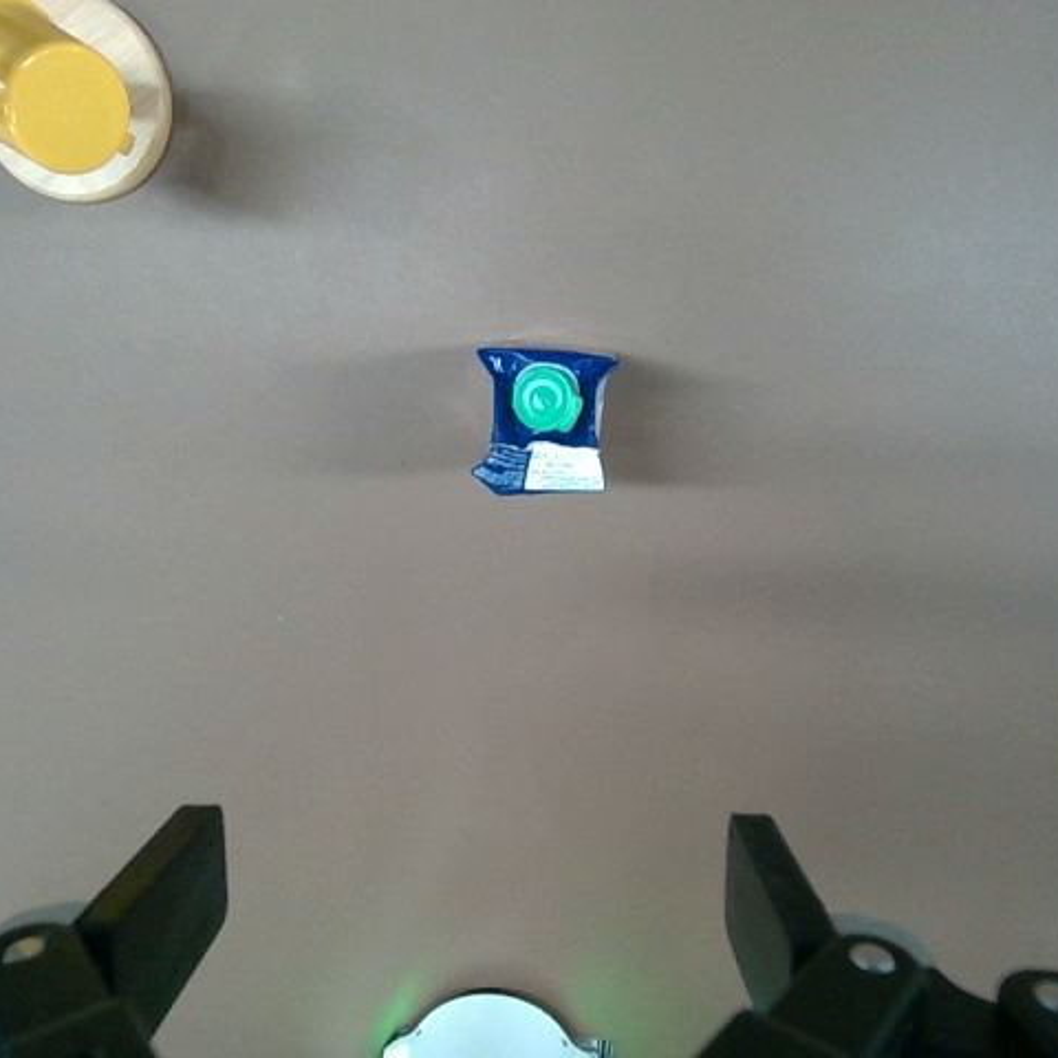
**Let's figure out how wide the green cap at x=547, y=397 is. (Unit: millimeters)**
about 33 mm

